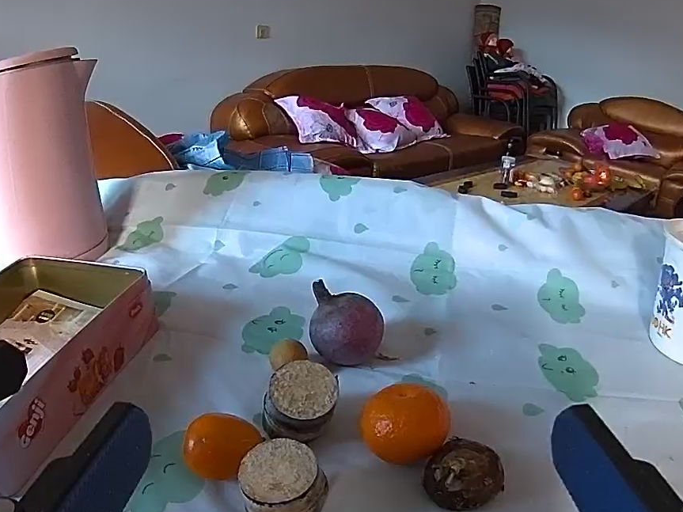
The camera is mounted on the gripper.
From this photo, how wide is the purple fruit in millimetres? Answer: 50 millimeters
